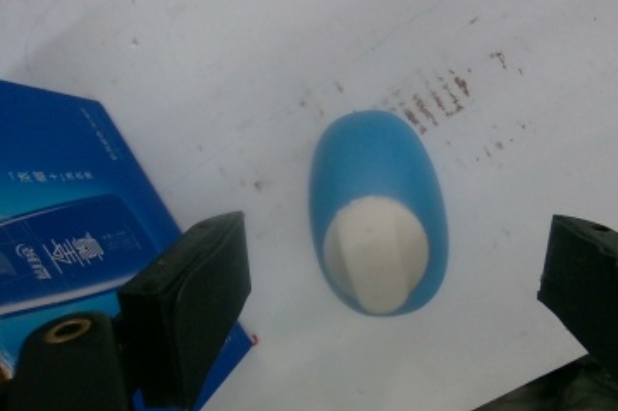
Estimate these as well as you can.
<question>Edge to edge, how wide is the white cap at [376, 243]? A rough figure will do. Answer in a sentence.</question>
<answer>Edge to edge, the white cap at [376, 243] spans 3 centimeters.</answer>
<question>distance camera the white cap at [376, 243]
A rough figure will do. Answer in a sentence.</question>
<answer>The range from the camera to the white cap at [376, 243] is 11 centimeters.</answer>
